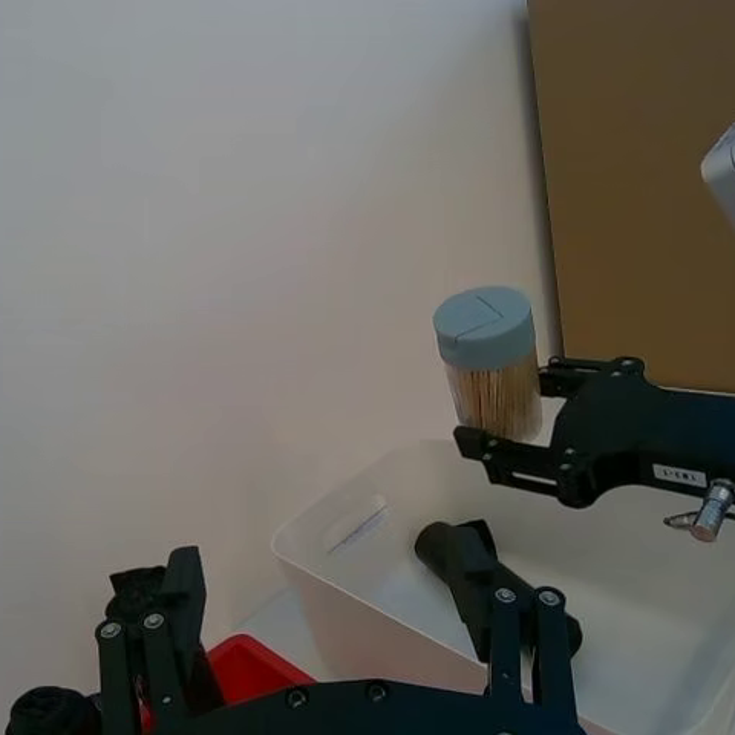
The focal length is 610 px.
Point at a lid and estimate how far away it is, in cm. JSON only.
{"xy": [486, 329], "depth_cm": 30.5}
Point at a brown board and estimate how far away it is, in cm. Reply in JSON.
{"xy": [642, 80], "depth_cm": 66.1}
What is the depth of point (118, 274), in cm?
45.7
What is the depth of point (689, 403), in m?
0.28
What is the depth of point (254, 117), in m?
0.52
